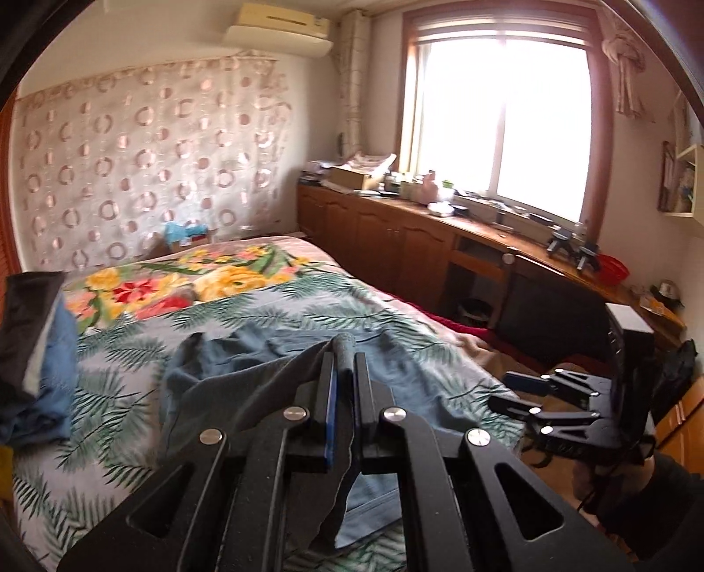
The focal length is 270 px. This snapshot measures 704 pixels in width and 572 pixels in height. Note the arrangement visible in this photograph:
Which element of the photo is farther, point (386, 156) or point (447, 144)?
point (386, 156)

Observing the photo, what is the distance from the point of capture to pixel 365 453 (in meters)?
0.066

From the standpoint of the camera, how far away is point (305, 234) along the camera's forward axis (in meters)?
2.318

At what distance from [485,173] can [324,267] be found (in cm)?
127.0

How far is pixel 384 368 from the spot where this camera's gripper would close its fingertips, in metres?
0.235

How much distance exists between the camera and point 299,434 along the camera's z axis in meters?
0.071

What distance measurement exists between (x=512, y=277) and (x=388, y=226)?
1053 mm

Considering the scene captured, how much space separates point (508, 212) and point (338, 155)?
157.9 cm

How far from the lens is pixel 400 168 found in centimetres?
190.1

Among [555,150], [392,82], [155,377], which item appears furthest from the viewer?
[392,82]

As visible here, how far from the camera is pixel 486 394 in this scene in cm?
31.7

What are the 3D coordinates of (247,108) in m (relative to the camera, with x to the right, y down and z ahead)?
(-0.745, -1.428, 1.615)

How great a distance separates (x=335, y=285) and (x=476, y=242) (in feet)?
3.468

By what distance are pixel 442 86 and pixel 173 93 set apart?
6.319 ft

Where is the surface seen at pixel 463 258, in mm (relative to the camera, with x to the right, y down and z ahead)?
(616, -202, 1318)

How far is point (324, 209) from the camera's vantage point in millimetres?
2036

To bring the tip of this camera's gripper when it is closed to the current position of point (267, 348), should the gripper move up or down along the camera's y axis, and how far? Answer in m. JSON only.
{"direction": "down", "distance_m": 0.035}

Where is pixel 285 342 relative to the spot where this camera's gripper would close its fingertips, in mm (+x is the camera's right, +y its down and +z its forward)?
(-83, 30, 243)

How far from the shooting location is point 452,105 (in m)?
1.483

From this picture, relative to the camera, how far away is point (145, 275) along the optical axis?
1.011 meters

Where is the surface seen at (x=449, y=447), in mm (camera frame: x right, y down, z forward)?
(30, 43, 65)

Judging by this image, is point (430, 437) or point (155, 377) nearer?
point (430, 437)

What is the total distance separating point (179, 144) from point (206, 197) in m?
0.483

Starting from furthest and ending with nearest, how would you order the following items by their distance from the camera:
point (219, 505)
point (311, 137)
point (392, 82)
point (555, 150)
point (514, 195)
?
point (311, 137), point (392, 82), point (514, 195), point (555, 150), point (219, 505)

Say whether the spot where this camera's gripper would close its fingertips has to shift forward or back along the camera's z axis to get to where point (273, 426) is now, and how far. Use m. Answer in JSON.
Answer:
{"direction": "back", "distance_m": 0.060}

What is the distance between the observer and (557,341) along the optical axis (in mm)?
631

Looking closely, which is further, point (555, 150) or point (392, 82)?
point (392, 82)
